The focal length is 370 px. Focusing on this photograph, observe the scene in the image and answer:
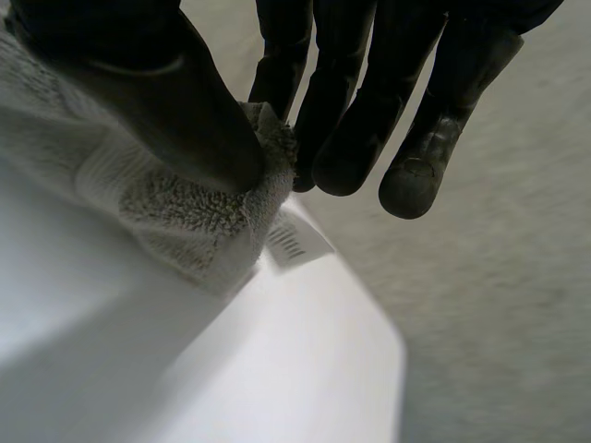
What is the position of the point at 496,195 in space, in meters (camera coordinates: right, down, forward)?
(0.345, -0.039, 0.611)

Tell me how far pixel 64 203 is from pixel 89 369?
0.145 m

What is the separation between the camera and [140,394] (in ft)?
0.861

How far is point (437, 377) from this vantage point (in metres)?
0.715

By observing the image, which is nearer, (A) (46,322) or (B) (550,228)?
(A) (46,322)

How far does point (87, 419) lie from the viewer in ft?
0.748

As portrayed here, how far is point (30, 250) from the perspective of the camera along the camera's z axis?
0.265m

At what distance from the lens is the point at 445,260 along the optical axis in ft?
2.172

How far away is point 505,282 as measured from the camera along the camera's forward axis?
2.083ft

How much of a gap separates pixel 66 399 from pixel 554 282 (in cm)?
69.8

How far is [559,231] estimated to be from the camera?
59.0cm

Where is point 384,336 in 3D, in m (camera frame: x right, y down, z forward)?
(0.169, 0.216, 0.664)

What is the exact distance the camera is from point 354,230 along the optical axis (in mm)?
708

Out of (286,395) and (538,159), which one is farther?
(538,159)

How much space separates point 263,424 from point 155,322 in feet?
0.442

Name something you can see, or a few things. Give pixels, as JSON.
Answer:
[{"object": "small white label", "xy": [296, 243]}]

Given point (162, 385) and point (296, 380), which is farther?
point (296, 380)
